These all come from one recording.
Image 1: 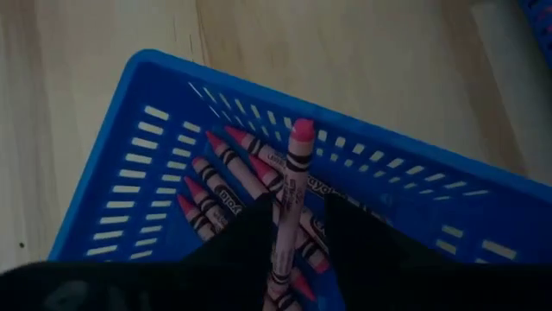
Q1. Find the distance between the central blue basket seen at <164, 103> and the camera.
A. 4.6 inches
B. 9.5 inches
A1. A

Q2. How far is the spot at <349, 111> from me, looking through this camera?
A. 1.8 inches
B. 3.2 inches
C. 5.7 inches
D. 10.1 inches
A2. C

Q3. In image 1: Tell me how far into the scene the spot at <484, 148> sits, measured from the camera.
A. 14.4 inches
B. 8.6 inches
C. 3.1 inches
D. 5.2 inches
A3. D

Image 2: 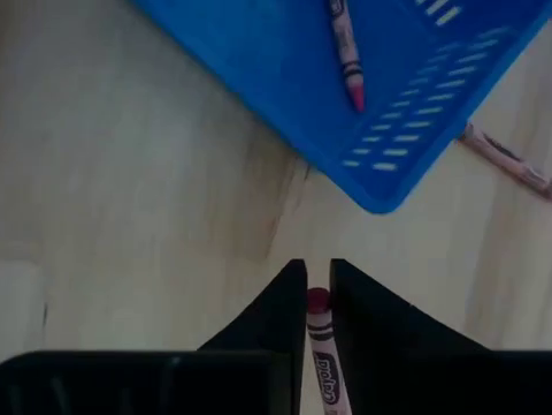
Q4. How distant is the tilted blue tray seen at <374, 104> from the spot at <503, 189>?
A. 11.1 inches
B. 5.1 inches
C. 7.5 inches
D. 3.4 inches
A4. D

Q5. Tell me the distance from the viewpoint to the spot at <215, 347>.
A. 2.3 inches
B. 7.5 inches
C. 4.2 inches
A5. A

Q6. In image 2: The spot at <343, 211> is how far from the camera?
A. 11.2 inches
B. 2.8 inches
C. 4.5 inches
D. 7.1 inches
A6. D

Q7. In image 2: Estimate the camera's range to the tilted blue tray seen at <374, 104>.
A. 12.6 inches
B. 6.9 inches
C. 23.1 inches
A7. B

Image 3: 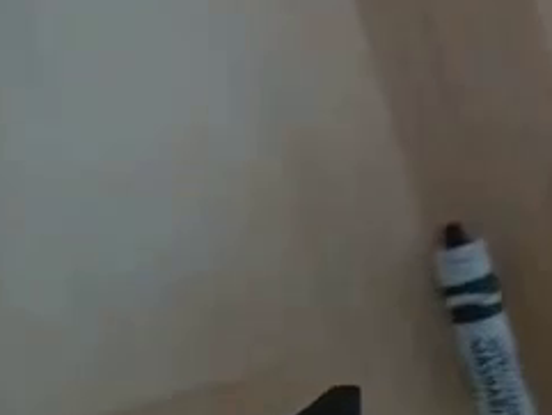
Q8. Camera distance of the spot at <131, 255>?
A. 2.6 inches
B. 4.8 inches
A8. B

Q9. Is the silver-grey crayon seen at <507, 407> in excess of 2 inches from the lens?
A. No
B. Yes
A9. B

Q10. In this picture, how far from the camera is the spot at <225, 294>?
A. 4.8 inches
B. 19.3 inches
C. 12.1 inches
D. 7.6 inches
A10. A

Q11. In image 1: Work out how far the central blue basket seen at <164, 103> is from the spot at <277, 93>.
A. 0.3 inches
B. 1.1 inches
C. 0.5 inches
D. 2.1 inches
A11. D

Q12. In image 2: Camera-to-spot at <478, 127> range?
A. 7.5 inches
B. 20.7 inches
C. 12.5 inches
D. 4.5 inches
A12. A

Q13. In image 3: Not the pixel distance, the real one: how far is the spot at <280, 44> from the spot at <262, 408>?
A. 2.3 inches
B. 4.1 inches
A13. A

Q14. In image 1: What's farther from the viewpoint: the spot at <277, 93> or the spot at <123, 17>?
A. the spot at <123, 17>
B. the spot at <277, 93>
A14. A

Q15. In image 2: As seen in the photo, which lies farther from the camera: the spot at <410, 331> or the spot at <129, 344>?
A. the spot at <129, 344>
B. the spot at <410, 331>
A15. A

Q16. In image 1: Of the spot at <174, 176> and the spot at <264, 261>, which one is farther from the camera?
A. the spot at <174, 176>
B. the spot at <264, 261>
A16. A

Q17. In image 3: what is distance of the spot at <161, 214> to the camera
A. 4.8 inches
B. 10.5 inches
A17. A

